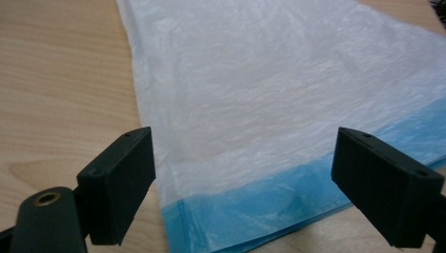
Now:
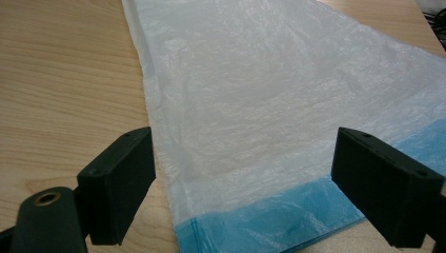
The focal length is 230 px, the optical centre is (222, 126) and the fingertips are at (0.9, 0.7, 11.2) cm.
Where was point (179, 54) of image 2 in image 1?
[170, 35]
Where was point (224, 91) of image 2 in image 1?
[216, 72]
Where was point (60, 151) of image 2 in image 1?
[45, 134]
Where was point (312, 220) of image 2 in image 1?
[304, 202]
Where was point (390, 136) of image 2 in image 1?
[387, 117]
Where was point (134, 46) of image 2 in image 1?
[123, 27]
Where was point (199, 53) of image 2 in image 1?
[191, 34]
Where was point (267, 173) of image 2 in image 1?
[259, 155]
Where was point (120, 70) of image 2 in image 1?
[109, 52]
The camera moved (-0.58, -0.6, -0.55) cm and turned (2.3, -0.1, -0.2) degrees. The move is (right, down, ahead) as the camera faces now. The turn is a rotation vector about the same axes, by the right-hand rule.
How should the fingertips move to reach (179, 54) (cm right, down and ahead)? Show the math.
Match in image 1: (170, 35)
Lens distortion: small
Corrected for the turn = (170, 35) rotated by (-2.3, 0.1, 0.2) degrees = (171, 45)
Shift in y = 45 - 54 = -9 px, too small to triangulate
Depth by eye: about 21.7 cm
Right of the camera = (x - centre x) * depth / focal length = (179 - 222) * 21.7 / 230 = -4.1 cm
Down from the camera = (y - centre y) * depth / focal length = (54 - 126) * 21.7 / 230 = -6.8 cm
Offset = (right, down, depth) - fingertips = (-4.1, -6.8, 21.7) - (0.9, 0.7, 11.2) = (-5.0, -7.5, 10.5) cm
Between the fingers? no
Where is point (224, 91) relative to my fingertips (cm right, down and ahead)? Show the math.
Match in image 1: (216, 72)
Lens distortion: small
Corrected for the turn = (216, 72) rotated by (-2.3, 0.1, 0.2) degrees = (217, 82)
Shift in y = 82 - 91 = -9 px, too small to triangulate
Depth by eye: about 18.3 cm
Right of the camera = (x - centre x) * depth / focal length = (224 - 222) * 18.3 / 230 = 0.2 cm
Down from the camera = (y - centre y) * depth / focal length = (91 - 126) * 18.3 / 230 = -2.8 cm
Offset = (right, down, depth) - fingertips = (0.2, -2.8, 18.3) - (0.9, 0.7, 11.2) = (-0.7, -3.5, 7.1) cm
Between the fingers? no
